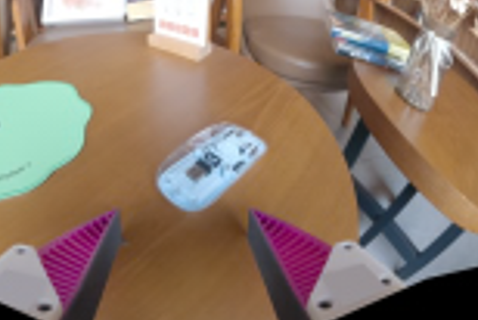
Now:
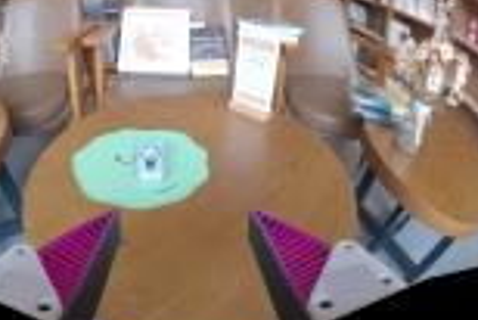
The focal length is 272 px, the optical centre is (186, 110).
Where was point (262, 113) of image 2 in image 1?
[195, 49]
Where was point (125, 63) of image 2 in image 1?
[51, 14]
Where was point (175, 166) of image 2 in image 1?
[37, 135]
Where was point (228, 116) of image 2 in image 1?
[147, 56]
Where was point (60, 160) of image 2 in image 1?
out of view
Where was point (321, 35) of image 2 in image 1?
out of view
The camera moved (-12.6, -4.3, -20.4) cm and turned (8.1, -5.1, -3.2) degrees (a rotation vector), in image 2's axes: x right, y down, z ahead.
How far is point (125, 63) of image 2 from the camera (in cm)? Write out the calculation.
In image 1: (51, 14)
Lens distortion: too large to triangulate
Estimated depth ≈ 111.7 cm
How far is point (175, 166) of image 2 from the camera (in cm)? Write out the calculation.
In image 1: (37, 135)
Lens distortion: too large to triangulate
Estimated depth ≈ 49.1 cm
